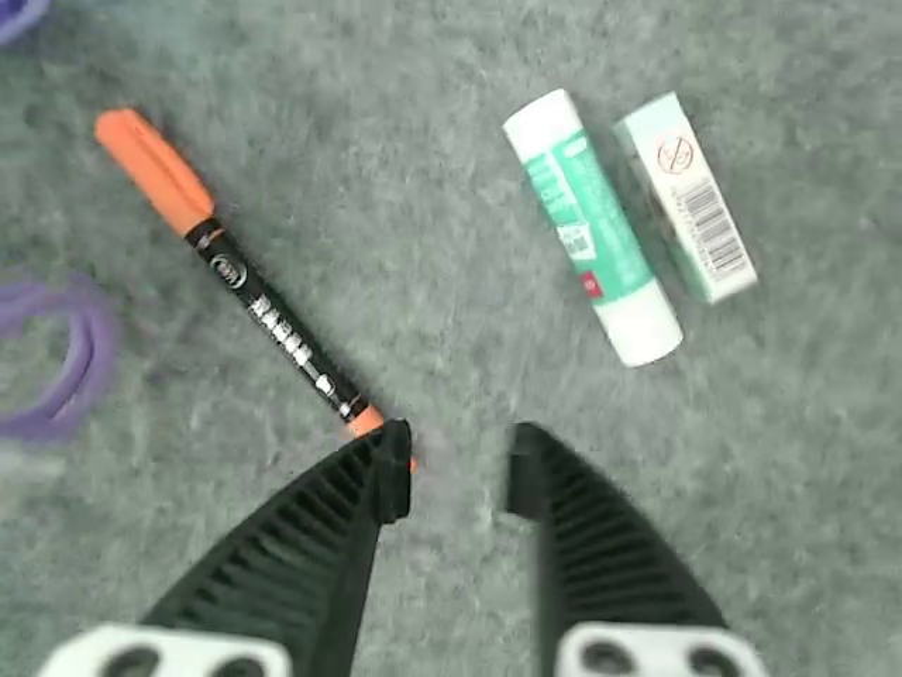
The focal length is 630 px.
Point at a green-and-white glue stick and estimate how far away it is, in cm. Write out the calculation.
Location: (592, 227)
Endpoints: (531, 103), (659, 359)
Apparent size = √((659 − 531)² + (359 − 103)²) = 286 px
Physical size ≈ 8.3 cm
Distance from the camera = focal length × physical size ÷ apparent size = 630 × 8.3 ÷ 286 = 18.3 cm
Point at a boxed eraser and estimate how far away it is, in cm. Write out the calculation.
Location: (684, 196)
Endpoints: (642, 107), (734, 294)
Apparent size = √((734 − 642)² + (294 − 107)²) = 208 px
Physical size ≈ 6.0 cm
Distance from the camera = focal length × physical size ÷ apparent size = 630 × 6.0 ÷ 208 = 18.2 cm
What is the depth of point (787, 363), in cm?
20.7
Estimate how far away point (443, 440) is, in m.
0.211
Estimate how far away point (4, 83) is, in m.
0.191
